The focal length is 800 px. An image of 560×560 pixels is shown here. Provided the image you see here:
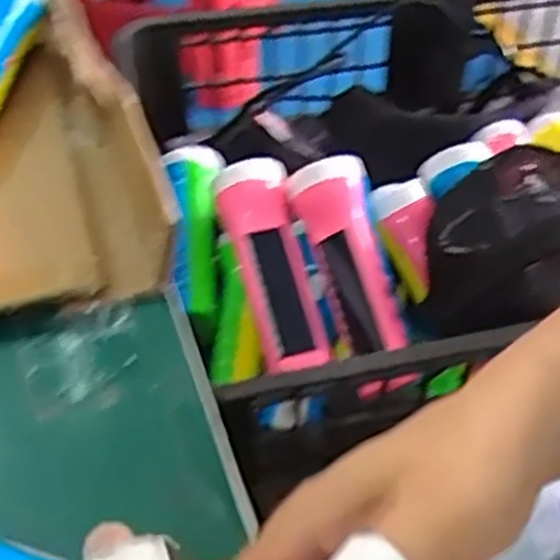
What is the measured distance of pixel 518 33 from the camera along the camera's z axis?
0.781 metres

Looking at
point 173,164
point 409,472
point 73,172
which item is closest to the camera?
point 409,472

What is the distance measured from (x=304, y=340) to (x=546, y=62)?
0.386m

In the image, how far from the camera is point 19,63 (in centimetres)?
46.9

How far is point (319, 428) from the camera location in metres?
0.518

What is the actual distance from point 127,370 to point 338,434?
0.622 feet

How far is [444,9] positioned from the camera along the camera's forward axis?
0.736 m

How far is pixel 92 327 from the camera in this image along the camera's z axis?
387mm

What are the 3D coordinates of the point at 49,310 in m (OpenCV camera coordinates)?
(-0.107, 0.014, 0.387)

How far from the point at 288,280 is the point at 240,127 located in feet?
0.521

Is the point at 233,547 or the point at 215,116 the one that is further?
the point at 215,116

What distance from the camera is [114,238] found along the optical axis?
41.9cm

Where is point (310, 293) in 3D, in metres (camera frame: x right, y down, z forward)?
(0.023, 0.010, 0.586)

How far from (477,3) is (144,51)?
310mm

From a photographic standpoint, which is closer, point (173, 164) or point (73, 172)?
point (73, 172)

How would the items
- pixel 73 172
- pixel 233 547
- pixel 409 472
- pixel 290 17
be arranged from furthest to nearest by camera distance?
pixel 290 17 → pixel 73 172 → pixel 233 547 → pixel 409 472

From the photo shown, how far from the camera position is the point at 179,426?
1.163ft

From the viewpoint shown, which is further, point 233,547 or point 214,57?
point 214,57

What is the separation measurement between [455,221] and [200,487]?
27.5 cm

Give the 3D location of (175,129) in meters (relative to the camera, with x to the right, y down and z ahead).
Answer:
(-0.098, -0.145, 0.786)

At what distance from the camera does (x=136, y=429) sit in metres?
0.352

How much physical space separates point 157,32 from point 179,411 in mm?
455

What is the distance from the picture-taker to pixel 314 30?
0.742 m
